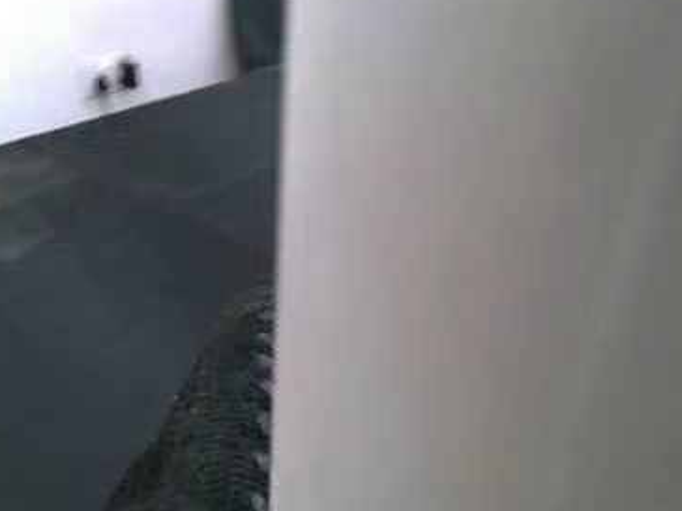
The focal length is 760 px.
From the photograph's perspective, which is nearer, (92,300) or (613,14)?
(613,14)

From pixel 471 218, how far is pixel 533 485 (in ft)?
0.071

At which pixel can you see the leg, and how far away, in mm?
(574, 306), 50 mm

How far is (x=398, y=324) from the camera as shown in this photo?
0.179 feet

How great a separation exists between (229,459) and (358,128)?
0.031 metres

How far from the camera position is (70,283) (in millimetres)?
385

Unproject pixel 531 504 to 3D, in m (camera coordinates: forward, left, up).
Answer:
(0.056, -0.015, -0.019)

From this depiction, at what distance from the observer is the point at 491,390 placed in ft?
0.177

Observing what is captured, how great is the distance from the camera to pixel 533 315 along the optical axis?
51 mm

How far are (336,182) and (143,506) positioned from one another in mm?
32

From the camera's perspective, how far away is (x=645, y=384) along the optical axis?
2.01 inches

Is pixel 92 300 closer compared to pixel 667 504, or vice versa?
pixel 667 504

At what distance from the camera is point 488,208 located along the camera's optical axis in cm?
5.0

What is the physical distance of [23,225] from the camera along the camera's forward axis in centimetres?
42.8

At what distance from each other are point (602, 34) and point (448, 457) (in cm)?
3.2

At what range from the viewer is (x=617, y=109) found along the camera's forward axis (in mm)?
47

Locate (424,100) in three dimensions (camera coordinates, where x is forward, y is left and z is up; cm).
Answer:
(5.0, -0.6, 1.0)
